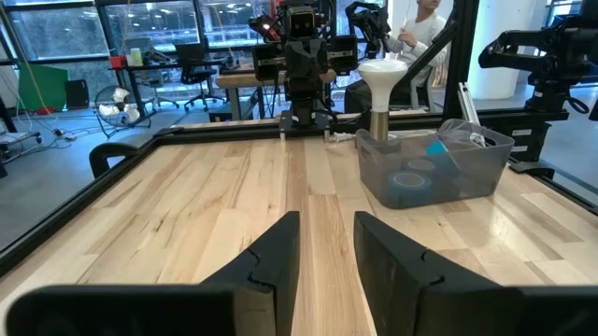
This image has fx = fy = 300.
width of the matt bright blue tape roll at pixel (407, 192)?

6.2 centimetres

What is the distance between the camera and the matt bright blue tape roll at pixel (407, 192)?

41.6 centimetres

